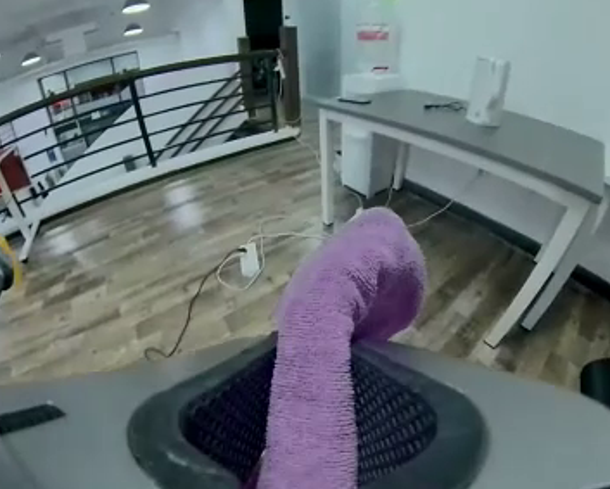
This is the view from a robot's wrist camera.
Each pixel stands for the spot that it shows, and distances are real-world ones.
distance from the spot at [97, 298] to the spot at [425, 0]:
2508 millimeters
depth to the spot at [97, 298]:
1244 millimeters
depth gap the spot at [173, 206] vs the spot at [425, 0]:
898 millimeters
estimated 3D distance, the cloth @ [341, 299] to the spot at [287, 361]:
23 millimeters
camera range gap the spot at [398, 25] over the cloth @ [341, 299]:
1117 millimeters
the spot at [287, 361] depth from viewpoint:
71 millimeters
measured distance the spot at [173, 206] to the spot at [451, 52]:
2166 millimeters
